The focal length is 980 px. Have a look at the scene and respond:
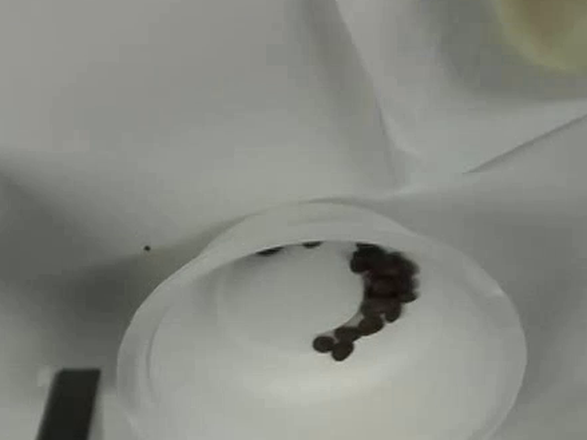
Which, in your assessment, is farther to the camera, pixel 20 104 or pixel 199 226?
pixel 199 226

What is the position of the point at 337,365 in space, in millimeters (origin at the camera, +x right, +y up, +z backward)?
(19, -65, -439)

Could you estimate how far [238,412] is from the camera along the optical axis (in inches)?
17.00

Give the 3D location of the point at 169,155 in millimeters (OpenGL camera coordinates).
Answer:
(-48, 25, -375)

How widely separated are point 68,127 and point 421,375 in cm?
18.5

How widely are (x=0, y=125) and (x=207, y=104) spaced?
7.8cm

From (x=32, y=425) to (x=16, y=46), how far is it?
0.665ft

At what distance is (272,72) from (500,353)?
0.468 feet

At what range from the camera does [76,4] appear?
13.20 inches

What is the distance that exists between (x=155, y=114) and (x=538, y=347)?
0.207 metres

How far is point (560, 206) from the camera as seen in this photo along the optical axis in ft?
1.333

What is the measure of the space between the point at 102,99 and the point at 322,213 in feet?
0.312

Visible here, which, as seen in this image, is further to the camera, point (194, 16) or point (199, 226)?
point (199, 226)

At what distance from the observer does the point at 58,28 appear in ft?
1.116

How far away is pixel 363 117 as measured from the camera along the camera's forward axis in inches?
14.65

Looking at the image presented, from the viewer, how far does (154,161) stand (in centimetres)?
37.7

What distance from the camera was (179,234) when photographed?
399mm

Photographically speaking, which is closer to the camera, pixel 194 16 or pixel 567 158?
pixel 194 16

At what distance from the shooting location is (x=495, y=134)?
1.220 ft

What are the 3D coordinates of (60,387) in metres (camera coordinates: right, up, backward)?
(-0.035, -0.025, -0.143)

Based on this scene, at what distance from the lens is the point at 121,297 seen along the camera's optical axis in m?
0.417
